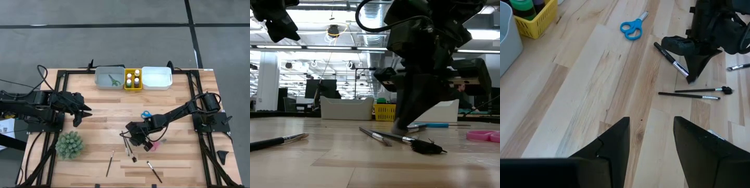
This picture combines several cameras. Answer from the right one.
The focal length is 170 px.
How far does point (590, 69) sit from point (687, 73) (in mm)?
219

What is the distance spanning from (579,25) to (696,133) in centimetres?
40.0

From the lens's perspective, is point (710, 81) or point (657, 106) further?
point (710, 81)

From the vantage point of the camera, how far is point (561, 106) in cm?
30.9

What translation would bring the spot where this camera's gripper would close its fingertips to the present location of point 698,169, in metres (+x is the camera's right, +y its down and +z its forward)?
(0.013, 0.013, -0.037)

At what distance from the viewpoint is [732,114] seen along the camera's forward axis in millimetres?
364

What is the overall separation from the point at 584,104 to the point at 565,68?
8.8 cm

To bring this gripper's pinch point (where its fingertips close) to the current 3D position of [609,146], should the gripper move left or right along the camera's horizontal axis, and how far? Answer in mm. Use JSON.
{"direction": "left", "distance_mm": 25}

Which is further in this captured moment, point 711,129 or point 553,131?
point 711,129

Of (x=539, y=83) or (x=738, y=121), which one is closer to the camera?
(x=539, y=83)

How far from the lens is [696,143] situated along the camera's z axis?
0.07 m

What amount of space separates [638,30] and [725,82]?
25.9 centimetres

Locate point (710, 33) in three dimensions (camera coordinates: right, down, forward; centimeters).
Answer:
(15.1, -10.7, 28.6)

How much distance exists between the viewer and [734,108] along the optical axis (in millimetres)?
372

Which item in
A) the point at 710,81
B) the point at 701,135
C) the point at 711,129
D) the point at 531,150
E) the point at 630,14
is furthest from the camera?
the point at 630,14

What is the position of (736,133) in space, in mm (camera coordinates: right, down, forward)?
(239, 86, 341)

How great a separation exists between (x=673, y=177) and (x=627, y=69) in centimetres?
23.1

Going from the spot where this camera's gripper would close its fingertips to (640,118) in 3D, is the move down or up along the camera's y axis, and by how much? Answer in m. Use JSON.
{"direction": "down", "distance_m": 0.027}

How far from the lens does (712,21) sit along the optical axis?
10.76 inches

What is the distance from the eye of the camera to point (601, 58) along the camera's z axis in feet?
1.23

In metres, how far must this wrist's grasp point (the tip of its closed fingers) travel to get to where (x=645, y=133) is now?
0.21

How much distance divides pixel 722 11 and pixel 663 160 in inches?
10.57

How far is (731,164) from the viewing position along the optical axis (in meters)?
0.05

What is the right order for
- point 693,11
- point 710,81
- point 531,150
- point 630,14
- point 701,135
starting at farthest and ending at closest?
point 630,14 → point 710,81 → point 693,11 → point 531,150 → point 701,135

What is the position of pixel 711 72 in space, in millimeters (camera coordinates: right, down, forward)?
(221, -54, 412)

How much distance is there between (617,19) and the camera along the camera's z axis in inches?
17.30

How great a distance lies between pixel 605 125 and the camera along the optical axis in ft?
1.00
